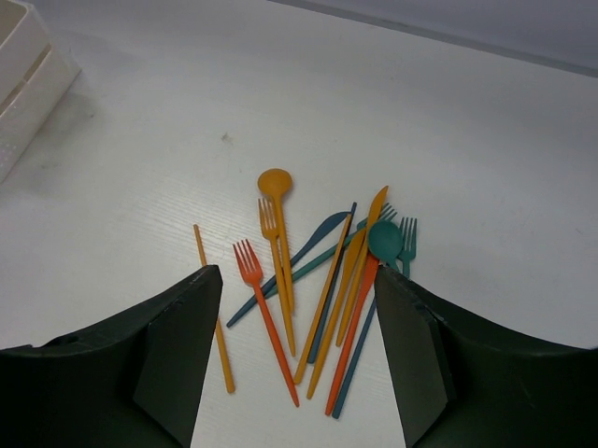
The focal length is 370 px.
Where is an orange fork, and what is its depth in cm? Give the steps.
Location: (249, 264)
Edge pixels: (241, 242), (296, 406)
Span in the image = √((296 − 241)² + (406 − 242)²) = 173 px
True span ≈ 18.0 cm
Depth = focal length × true span ÷ span in the image = 370 × 18.0 ÷ 173 = 38.5 cm
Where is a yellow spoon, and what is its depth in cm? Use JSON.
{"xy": [276, 182], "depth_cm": 44.2}
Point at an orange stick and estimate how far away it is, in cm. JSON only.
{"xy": [223, 354], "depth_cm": 37.4}
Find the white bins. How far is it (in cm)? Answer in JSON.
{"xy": [23, 84], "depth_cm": 40.7}
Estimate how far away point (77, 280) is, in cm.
41.0
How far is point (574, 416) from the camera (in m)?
0.05
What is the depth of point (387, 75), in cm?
50.6
